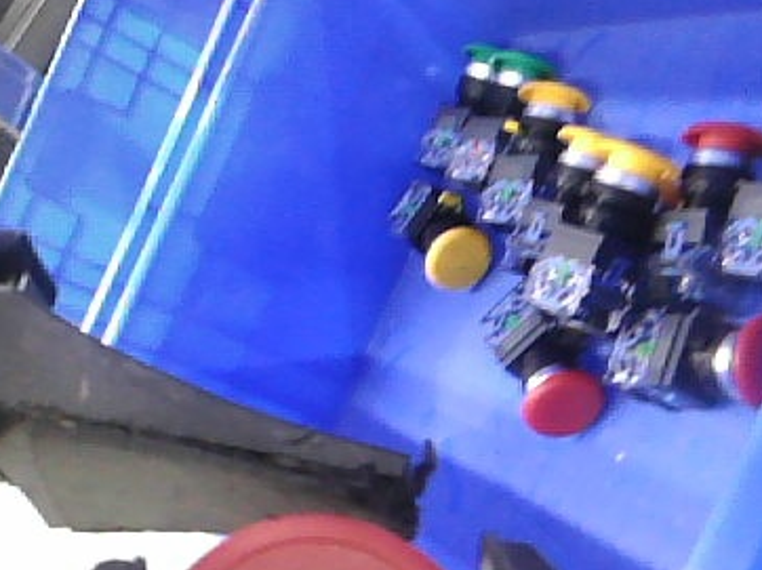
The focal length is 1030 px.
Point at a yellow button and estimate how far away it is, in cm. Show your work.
Pixel: (457, 263)
Edges: (426, 258), (491, 258)
Size in the image = 491 - 426 = 65 px
Actual size ≈ 3.7 cm
Distance from the camera = focal length · actual size / size in the image = 1030 · 3.7 / 65 = 58.6 cm
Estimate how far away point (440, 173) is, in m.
0.628
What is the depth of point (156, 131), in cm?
99.3
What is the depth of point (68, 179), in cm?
98.2
